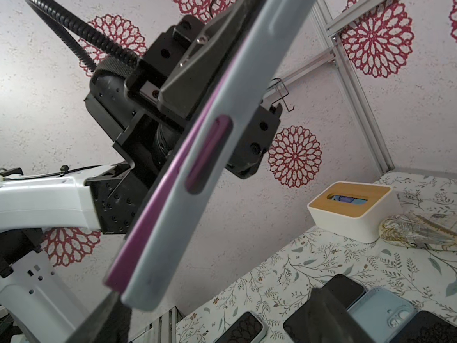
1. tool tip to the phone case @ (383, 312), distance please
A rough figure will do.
It's 43 cm.
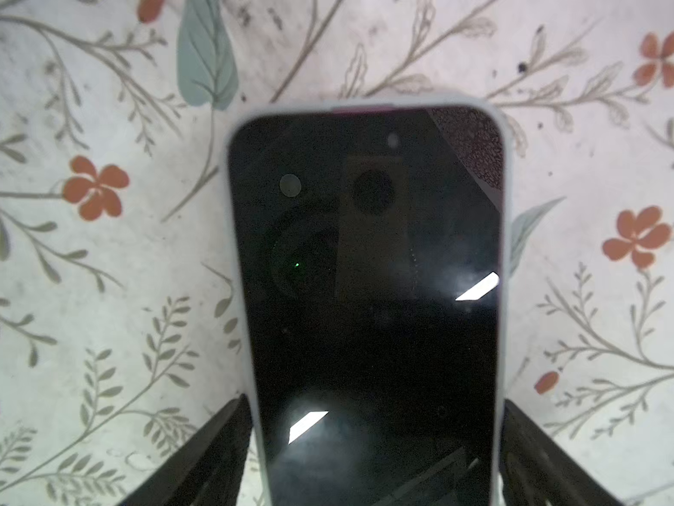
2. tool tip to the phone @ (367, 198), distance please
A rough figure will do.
It's 7 cm.
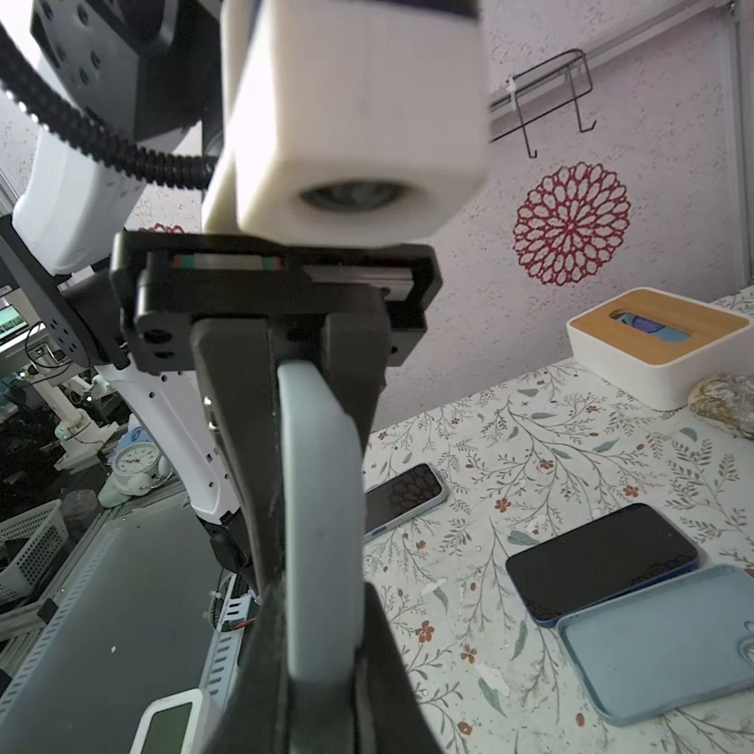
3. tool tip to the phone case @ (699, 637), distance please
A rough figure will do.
It's 38 cm.
